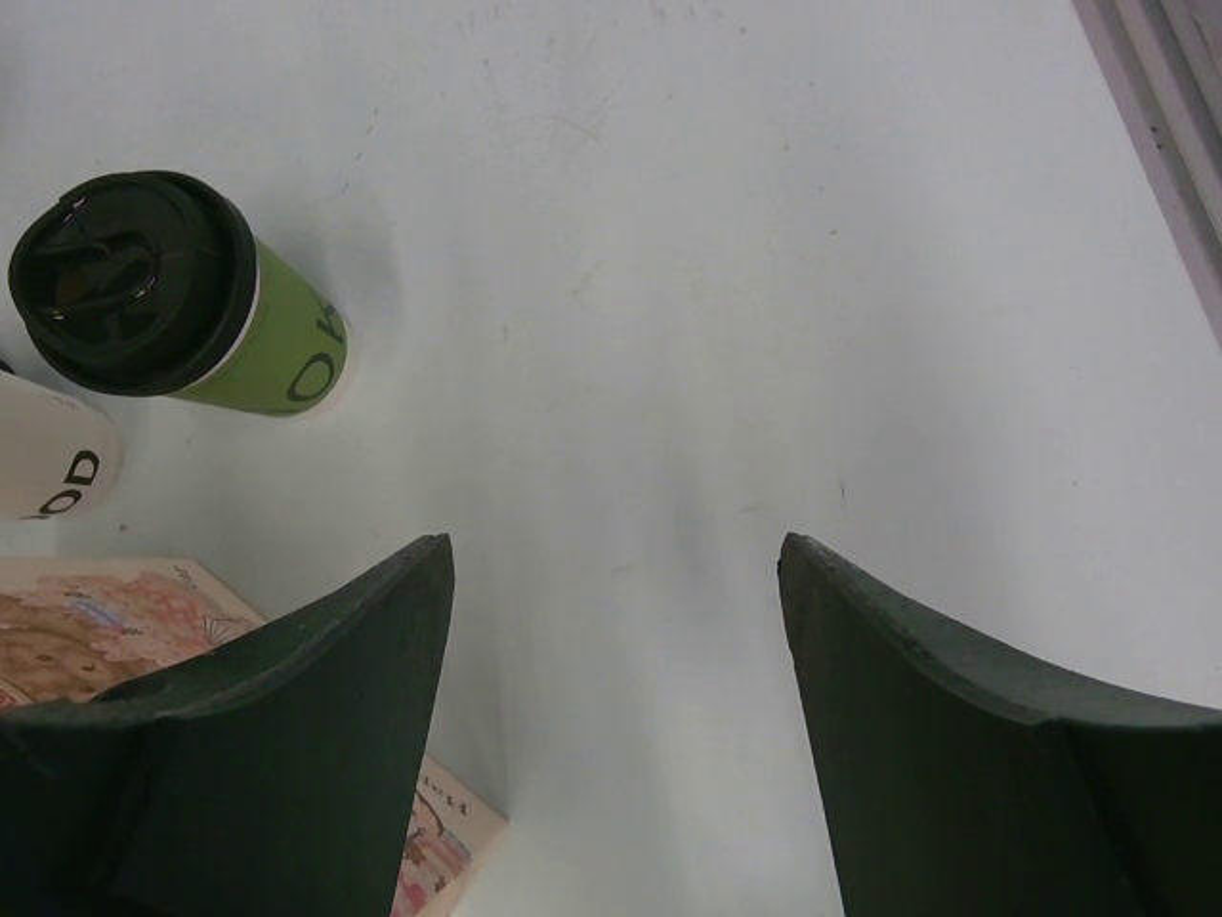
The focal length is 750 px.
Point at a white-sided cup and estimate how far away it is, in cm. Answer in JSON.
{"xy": [48, 470], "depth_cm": 35.1}
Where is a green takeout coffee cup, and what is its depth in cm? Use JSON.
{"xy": [191, 306], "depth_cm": 26.4}
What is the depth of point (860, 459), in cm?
32.4
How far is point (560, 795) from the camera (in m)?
0.32
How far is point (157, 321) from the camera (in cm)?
26.1
